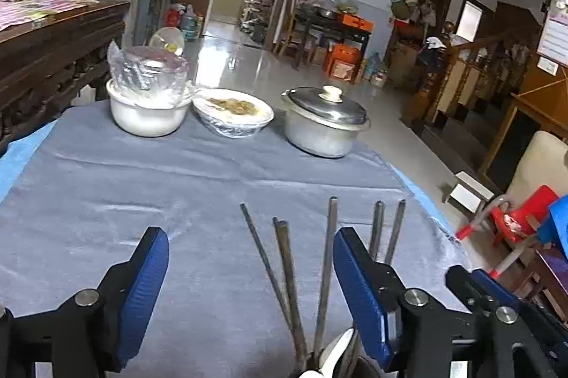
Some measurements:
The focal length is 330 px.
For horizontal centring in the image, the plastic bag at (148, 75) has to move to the right.
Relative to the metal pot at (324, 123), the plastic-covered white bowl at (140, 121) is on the left in the image.
